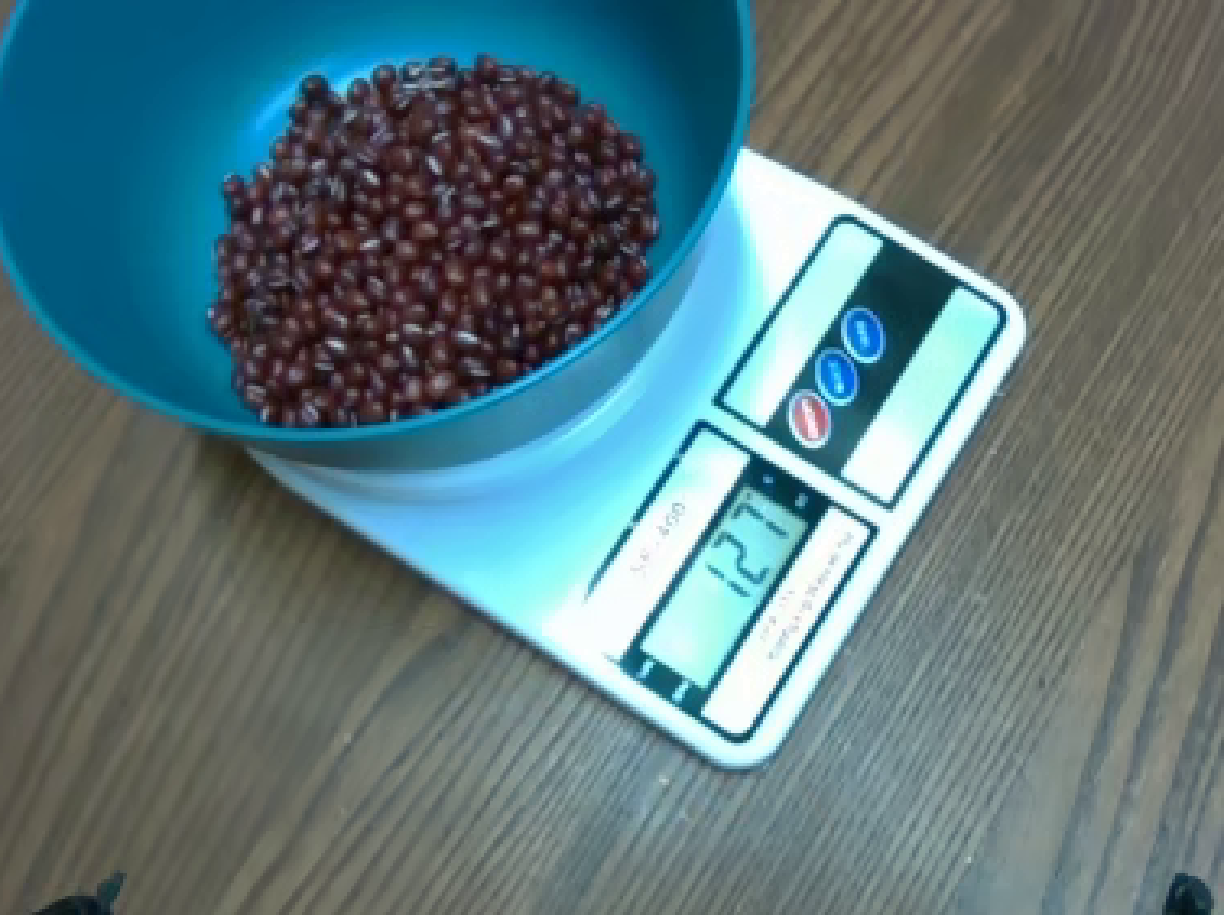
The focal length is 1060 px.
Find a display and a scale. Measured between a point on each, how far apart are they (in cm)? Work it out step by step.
Display: at (722, 588), depth ≈ 27.4 cm
Scale: at (670, 540), depth ≈ 27.7 cm
Gap across the image ≈ 1.8 cm
Depth gap = 27.7 − 27.4 = 0.3 cm
Straight-line distance = √(gap across the image² + depth gap²) = √(1.8² + 0.3²) = 1.8 cm
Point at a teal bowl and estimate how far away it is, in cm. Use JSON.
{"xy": [144, 85], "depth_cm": 26.2}
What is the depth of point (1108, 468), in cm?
29.0
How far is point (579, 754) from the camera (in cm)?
28.3
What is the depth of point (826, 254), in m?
0.29
